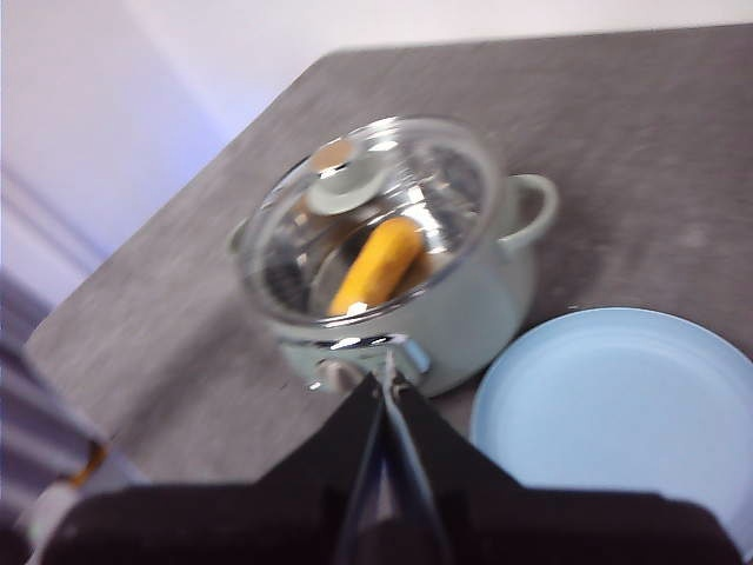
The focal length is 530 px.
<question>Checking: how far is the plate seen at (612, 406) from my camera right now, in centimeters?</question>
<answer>39.1</answer>
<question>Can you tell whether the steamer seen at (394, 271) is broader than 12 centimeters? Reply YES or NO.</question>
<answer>YES</answer>
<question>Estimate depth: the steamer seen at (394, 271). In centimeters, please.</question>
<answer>47.9</answer>
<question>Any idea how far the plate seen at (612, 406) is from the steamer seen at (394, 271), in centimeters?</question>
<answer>20.7</answer>
